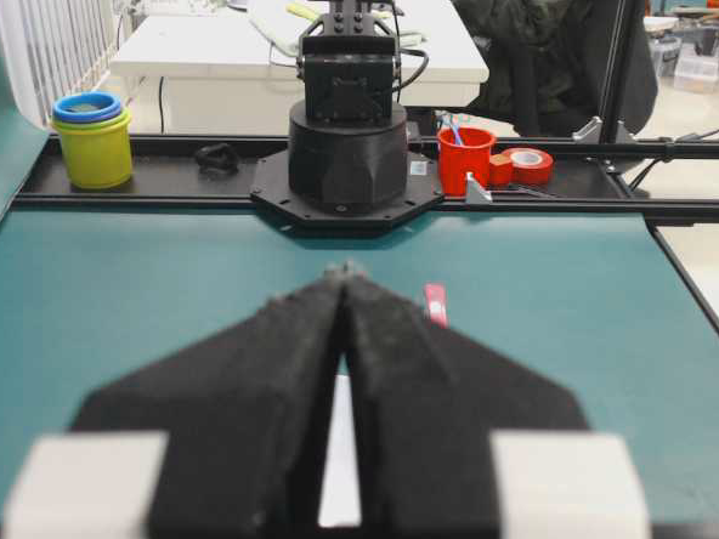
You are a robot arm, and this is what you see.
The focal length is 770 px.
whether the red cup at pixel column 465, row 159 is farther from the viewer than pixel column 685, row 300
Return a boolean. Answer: True
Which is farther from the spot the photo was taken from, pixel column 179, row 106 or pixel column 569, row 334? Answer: Pixel column 179, row 106
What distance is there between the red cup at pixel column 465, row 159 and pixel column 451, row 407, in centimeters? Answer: 82.5 centimetres
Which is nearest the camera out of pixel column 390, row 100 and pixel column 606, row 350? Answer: Pixel column 606, row 350
